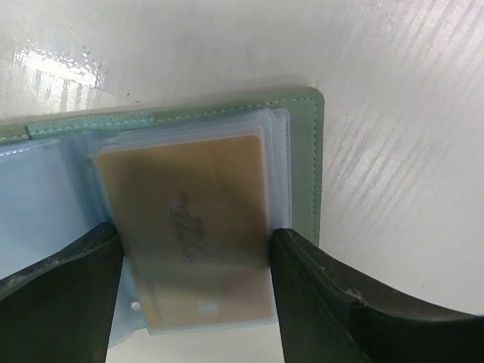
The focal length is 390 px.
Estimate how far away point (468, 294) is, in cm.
18.0
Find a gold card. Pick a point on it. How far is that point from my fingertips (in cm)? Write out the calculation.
Where the fingertips would meet: pixel (196, 234), depth ≈ 14.9 cm
Gold card: pixel (188, 201), depth ≈ 13.4 cm
Forward = object depth - fingertip depth = 13.4 - 14.9 = -1.5 cm
Right of the fingertips ≈ -0.2 cm
Down from the fingertips ≈ -1.3 cm
Total distance = √(forward² + right² + down²) = √((-1.5)² + (-0.2)² + (-1.3)²) = 2.0 cm
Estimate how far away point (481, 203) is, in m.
0.16
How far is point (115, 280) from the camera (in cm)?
13.7
